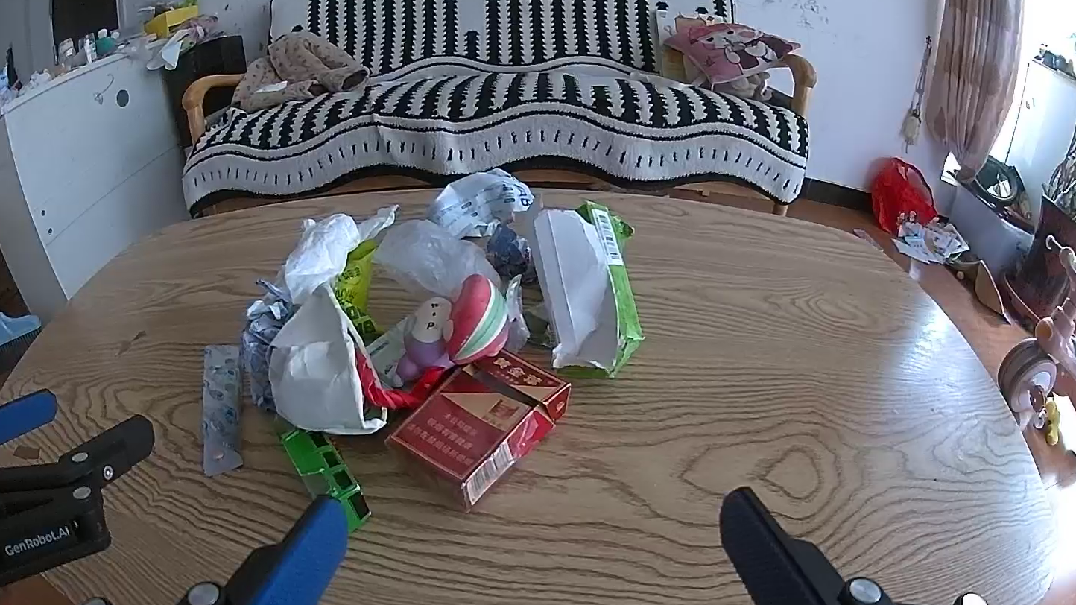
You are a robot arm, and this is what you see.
Is the red bag located at [902, 193] less or more of a hazard to an arm working on the left side of the view than to one on the right?
=> Less.
Moving the green plastic tray located at [324, 465] the greatest distance sideways to touch a side border, which border, right or left, would it touch?
=> Right.
